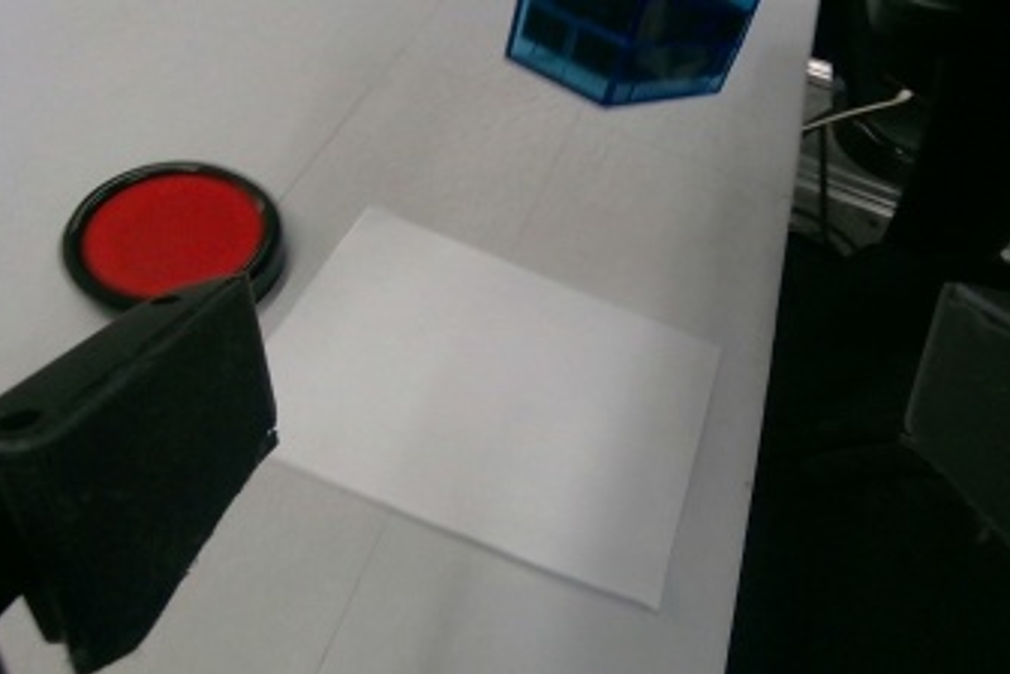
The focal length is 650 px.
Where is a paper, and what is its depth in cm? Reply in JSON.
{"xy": [491, 401], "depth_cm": 22.2}
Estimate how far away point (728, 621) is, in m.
0.197
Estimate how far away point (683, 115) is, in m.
0.323
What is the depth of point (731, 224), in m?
0.289
